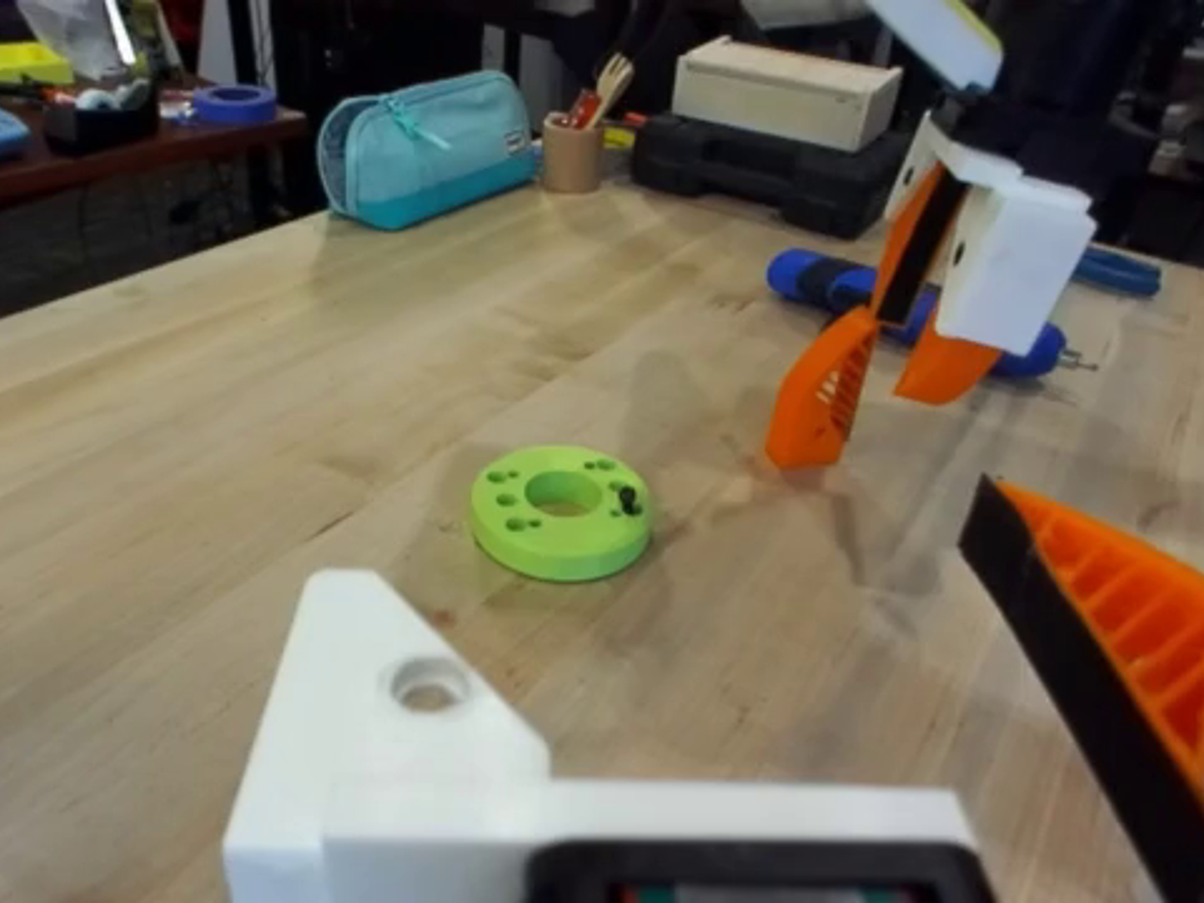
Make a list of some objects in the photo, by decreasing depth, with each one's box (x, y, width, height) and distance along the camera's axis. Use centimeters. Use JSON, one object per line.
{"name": "blue tape roll", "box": [193, 85, 83, 40], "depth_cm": 131.3}
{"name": "wooden cup", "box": [542, 113, 60, 80], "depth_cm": 85.4}
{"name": "beige box", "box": [672, 38, 231, 115], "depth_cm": 84.0}
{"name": "black plastic case", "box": [632, 115, 279, 123], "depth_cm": 81.0}
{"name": "teal pencil case", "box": [316, 70, 221, 161], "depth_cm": 75.4}
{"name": "blue electric screwdriver", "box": [768, 248, 328, 131], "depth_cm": 67.1}
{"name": "green plastic ring", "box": [472, 446, 183, 136], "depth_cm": 42.9}

